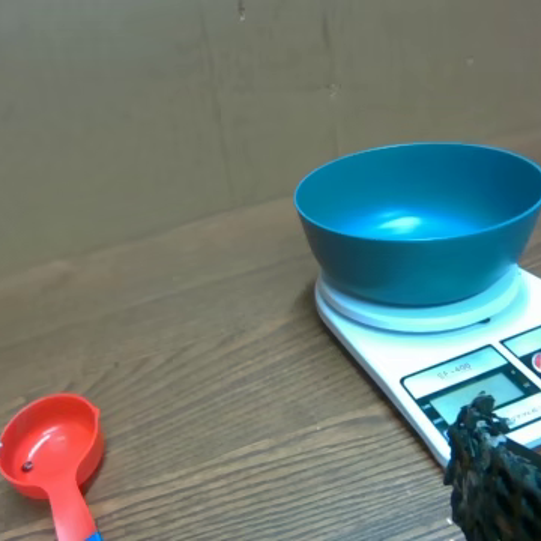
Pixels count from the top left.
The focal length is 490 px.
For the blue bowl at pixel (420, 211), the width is 5.4 inches.
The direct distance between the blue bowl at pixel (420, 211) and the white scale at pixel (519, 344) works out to 5.9 inches.
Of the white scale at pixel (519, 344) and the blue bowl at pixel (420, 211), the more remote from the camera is the blue bowl.
